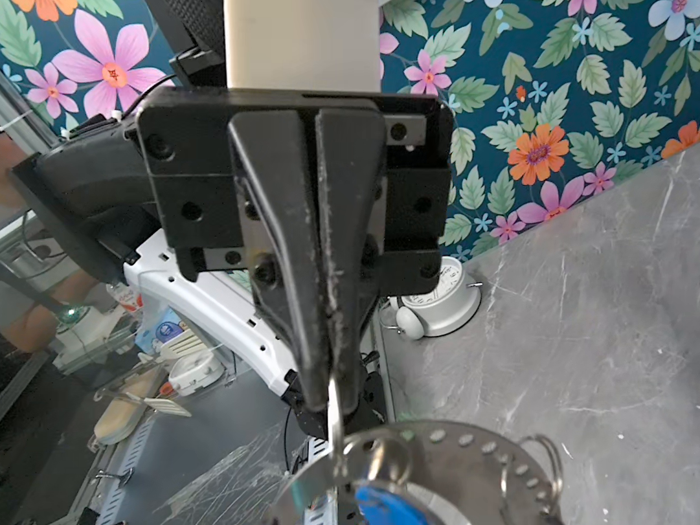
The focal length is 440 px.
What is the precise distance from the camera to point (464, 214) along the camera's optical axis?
0.758 metres

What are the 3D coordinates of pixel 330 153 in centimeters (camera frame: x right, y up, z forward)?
(-0.4, 2.8, 12.4)

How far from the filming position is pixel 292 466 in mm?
566

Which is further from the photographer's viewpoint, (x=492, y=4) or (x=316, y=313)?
(x=492, y=4)

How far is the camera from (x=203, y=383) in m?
0.812

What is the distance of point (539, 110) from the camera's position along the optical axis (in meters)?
0.681

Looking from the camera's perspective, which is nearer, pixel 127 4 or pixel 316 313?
pixel 316 313

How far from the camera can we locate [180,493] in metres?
0.643

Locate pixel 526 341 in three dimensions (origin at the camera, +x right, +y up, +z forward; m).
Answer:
(0.224, -0.094, 0.521)

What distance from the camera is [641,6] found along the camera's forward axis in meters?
0.615

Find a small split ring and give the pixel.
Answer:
(385, 452)

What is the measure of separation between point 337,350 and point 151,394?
876mm

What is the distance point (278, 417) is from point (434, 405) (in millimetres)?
251

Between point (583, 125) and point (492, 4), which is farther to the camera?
point (583, 125)

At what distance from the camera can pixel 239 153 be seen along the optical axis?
12.5 cm

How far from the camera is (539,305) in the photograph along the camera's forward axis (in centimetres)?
55.3

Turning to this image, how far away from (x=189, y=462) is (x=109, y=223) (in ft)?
1.326

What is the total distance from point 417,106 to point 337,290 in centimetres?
8.7
